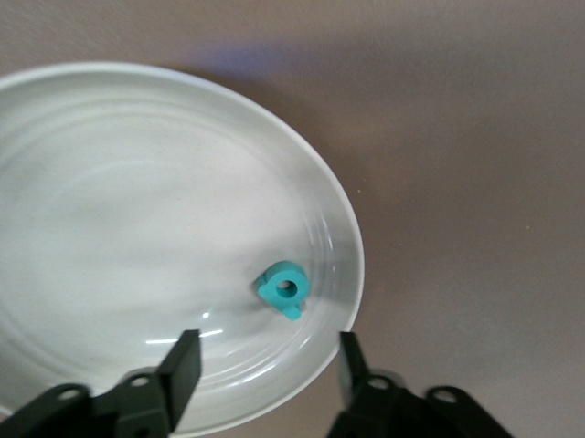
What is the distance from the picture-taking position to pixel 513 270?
215mm

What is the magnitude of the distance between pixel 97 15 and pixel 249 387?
19.8 cm

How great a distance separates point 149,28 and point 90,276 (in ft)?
0.384

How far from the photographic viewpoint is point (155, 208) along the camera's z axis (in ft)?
0.535

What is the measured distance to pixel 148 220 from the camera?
0.541 feet

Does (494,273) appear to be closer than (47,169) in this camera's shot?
No

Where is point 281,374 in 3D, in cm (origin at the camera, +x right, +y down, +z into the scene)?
(-0.8, 9.0, 20.5)

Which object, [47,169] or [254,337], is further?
[254,337]

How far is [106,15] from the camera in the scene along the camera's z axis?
13.0cm

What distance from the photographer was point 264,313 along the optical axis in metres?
0.198

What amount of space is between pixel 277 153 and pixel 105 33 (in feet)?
0.261

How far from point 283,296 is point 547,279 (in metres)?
0.170

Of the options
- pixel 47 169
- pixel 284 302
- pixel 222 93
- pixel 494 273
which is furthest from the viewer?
pixel 494 273

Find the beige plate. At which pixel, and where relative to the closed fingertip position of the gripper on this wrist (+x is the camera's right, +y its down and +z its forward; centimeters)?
[137,200], offset (-6.1, -6.9, -0.4)

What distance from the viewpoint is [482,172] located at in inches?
7.16

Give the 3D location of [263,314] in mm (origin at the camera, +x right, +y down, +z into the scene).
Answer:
(-17, 53, 198)

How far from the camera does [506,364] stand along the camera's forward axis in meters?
0.254

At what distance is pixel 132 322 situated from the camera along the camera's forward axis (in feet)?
0.618
